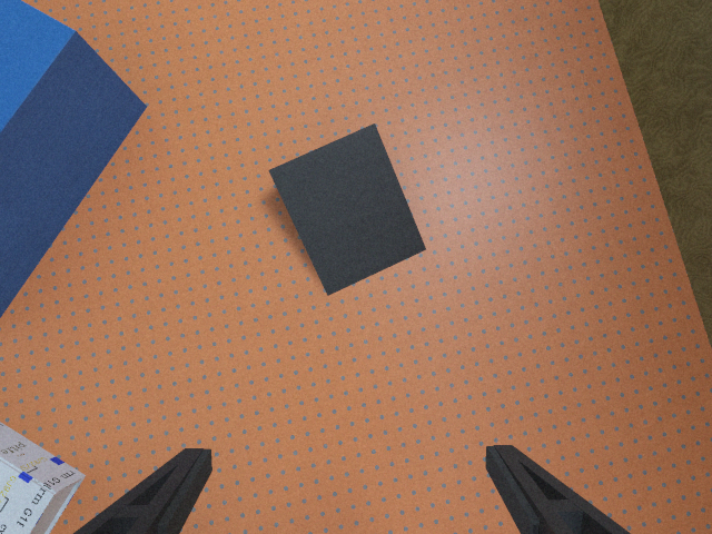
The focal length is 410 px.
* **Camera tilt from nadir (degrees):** 8°
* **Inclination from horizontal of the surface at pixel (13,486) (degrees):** 0°
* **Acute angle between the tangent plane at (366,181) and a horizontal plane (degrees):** 18°
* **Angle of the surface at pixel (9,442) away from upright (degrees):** 0°
